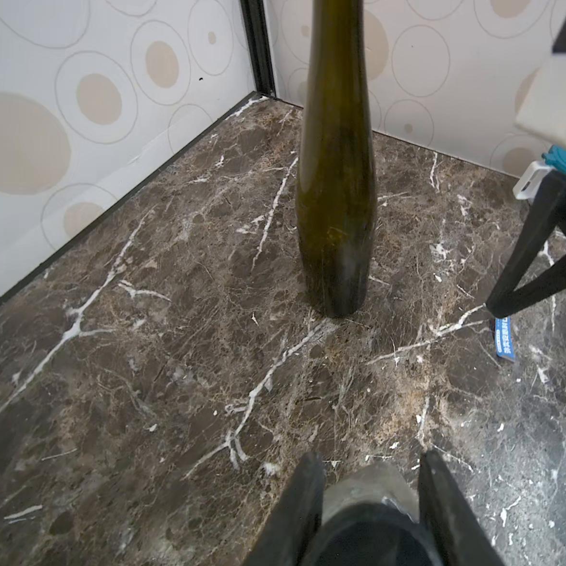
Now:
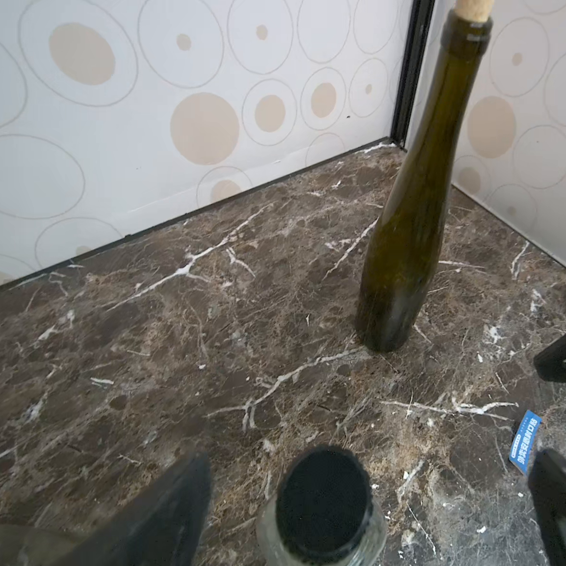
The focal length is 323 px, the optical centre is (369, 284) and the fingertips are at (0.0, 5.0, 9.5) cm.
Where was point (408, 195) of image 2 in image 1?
[325, 145]
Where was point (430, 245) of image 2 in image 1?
[366, 188]
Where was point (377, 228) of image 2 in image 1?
[297, 192]
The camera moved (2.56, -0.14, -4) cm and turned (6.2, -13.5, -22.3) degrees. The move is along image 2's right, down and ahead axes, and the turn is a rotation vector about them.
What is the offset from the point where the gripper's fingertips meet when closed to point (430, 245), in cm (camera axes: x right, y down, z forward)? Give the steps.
Same point in image 1: (366, 188)
Lens distortion: small
With the camera's turn undone = (366, 188) rotated by (-6.2, 13.5, 22.3) degrees = (472, 242)
Parallax in x = 472 − 430 = 42 px
Pixels from centre = 472 − 369 = 103 px
Depth = (focal length × move right − pixels from centre × move ahead) ÷ parallax = (323 × 2.56 − 103 × (-4)) ÷ 42 = (826.88 − (-412)) ÷ 42 = 1238.88 ÷ 42 = 29.5 cm
Right of the camera ≈ 5.6 cm
Down from the camera ≈ -3.3 cm
From the fingertips = (right, down, depth) − fingertips = (5.6, -3.3, 29.5) − (0.0, 5.0, 9.5) = (5.6, -8.3, 20.0) cm
Would closing now pinch that exact spot? no
